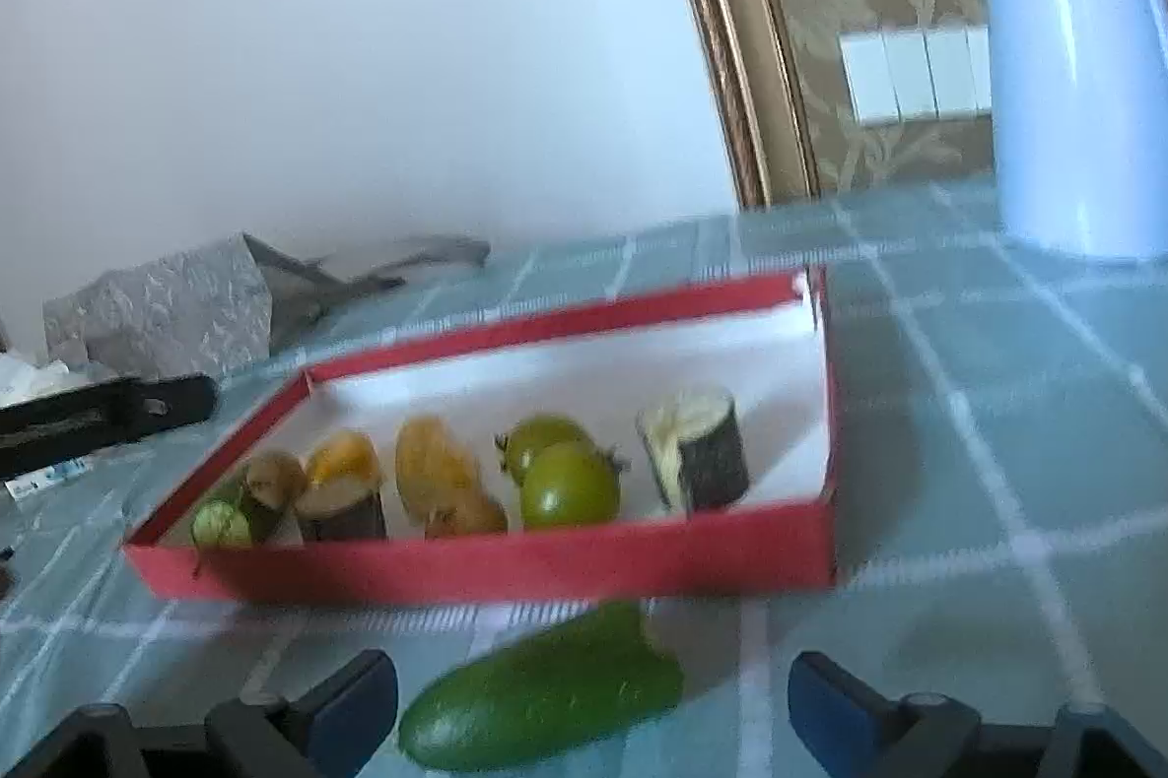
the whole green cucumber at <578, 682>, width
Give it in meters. About 0.032 m.
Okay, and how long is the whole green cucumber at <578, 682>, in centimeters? About 7.4 cm.
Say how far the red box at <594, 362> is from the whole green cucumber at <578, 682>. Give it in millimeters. About 238 mm.
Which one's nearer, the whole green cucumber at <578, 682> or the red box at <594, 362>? The whole green cucumber.
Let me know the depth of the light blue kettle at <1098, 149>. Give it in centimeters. About 34.4 cm.
